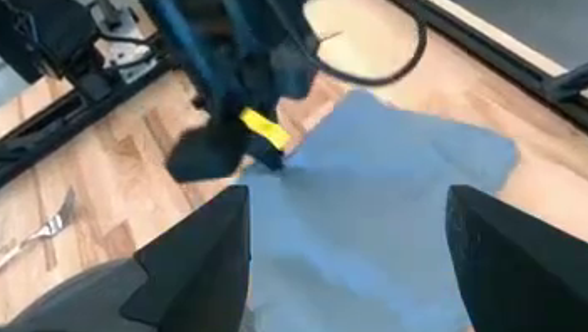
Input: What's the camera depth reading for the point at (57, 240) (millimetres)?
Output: 637 millimeters
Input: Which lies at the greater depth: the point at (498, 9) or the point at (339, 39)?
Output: the point at (498, 9)
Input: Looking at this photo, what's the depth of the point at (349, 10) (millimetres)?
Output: 683 millimeters
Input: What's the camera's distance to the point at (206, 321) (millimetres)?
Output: 75 millimeters
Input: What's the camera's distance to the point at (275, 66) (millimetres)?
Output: 423 millimeters
